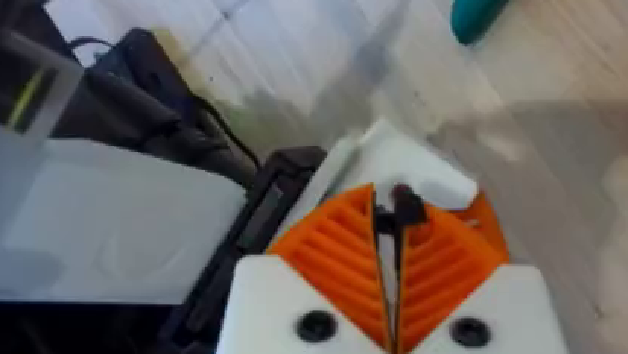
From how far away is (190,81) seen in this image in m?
0.46

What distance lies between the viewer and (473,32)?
362mm

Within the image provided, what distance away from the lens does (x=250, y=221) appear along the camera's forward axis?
0.770 feet

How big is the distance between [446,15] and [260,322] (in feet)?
1.00

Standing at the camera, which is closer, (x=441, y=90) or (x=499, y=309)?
(x=499, y=309)

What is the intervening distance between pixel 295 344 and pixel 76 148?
10.2cm

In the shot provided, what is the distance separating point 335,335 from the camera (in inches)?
5.23

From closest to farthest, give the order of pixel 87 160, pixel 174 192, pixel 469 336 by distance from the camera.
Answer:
pixel 469 336 → pixel 87 160 → pixel 174 192

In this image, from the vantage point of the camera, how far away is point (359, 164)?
0.23 m

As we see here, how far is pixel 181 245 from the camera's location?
0.746ft

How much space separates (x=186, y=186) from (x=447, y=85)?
23.3 cm

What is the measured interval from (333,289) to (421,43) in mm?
280

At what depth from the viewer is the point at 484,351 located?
0.403 ft

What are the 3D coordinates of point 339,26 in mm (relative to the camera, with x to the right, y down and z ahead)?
(20, -112, 414)

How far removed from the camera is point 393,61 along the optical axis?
15.83 inches

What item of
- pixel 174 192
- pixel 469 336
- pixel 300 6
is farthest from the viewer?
pixel 300 6

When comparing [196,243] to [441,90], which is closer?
[196,243]

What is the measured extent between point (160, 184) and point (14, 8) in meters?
0.08

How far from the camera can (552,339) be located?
124mm

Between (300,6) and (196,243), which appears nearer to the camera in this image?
(196,243)

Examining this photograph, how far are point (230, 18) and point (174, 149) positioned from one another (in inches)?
8.41

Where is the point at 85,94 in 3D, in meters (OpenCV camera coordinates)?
(-0.099, -0.036, 0.259)

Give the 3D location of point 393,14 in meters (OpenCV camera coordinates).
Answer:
(0.057, -0.118, 0.398)
